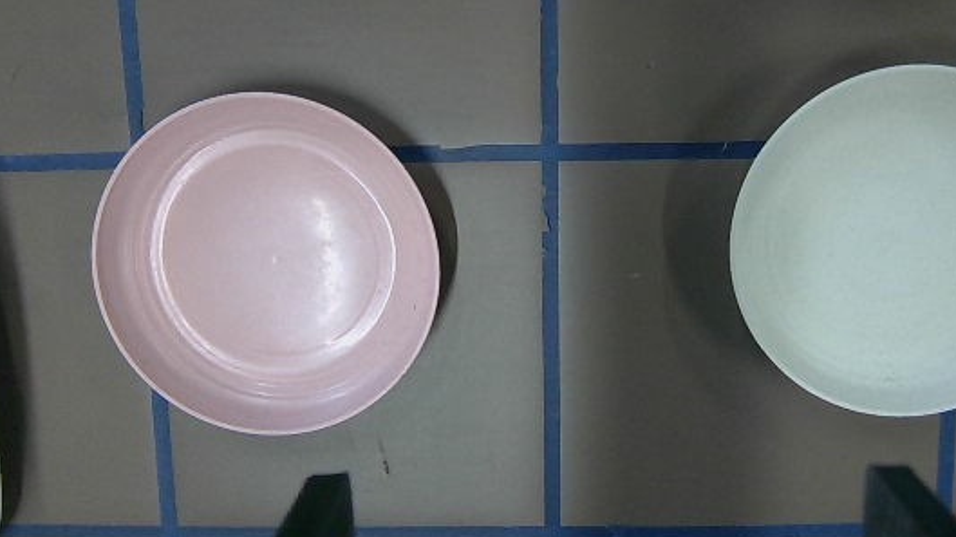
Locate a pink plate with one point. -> (266, 264)
